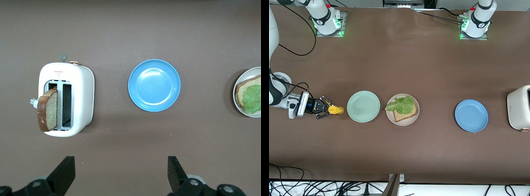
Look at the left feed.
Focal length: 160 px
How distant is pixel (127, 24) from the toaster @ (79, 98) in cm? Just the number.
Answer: 33.6
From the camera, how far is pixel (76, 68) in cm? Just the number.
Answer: 45.9
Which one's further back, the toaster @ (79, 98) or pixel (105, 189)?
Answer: pixel (105, 189)
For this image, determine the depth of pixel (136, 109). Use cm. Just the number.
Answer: 63.0
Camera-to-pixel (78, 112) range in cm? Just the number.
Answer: 46.6
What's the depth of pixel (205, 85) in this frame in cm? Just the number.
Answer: 62.6
